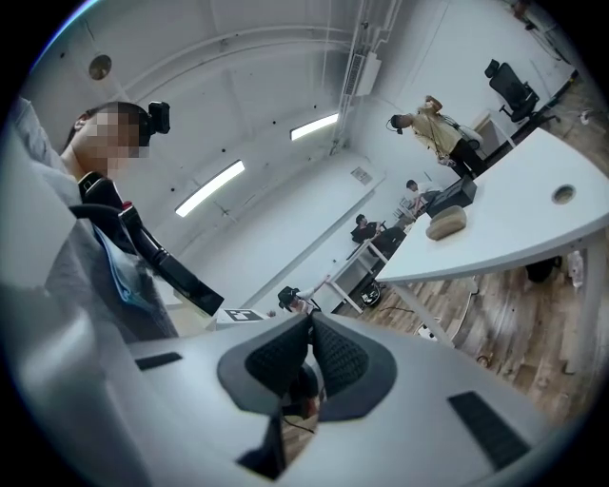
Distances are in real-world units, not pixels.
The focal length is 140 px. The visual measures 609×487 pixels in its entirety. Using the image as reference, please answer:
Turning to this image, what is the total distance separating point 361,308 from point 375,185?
10.347 feet

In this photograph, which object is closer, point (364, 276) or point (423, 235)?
point (423, 235)

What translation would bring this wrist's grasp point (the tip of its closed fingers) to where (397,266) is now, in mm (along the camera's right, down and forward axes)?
(418, 63, 499)

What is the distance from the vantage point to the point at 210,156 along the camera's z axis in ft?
5.983

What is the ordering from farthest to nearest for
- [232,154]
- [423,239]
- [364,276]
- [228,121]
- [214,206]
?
[364,276]
[214,206]
[232,154]
[228,121]
[423,239]

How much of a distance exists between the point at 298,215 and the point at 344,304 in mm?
2157

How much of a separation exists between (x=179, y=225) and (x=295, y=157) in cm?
289.1

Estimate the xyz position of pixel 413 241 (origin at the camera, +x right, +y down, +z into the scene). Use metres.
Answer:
(0.556, -0.004, 0.670)

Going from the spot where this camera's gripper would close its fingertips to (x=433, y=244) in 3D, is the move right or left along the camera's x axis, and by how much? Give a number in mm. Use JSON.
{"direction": "right", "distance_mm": 498}

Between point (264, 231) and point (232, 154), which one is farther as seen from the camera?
point (264, 231)

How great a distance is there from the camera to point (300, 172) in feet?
11.421

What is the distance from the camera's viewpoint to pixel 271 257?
9.573ft

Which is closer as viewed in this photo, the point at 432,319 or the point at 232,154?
the point at 432,319

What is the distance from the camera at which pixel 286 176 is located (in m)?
3.152

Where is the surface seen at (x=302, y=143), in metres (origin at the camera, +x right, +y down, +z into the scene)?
(-0.160, -2.249, 2.896)

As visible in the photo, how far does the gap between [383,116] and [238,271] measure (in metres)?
4.767

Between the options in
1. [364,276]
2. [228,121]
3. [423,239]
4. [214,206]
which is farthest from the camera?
[364,276]

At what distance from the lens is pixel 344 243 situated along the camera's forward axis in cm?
318.0

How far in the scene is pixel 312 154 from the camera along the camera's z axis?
3168mm

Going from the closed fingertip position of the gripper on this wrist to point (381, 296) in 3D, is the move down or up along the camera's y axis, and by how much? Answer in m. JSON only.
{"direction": "down", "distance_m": 0.767}

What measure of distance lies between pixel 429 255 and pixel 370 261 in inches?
112.89

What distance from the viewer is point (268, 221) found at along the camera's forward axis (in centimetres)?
309.4

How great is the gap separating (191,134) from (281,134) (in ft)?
5.254

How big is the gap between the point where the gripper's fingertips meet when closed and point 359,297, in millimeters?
2753

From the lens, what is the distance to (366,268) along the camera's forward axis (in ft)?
10.019

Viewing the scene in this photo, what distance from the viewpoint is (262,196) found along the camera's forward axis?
311.9 cm

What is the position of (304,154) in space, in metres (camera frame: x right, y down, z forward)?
(-0.103, -2.161, 3.236)
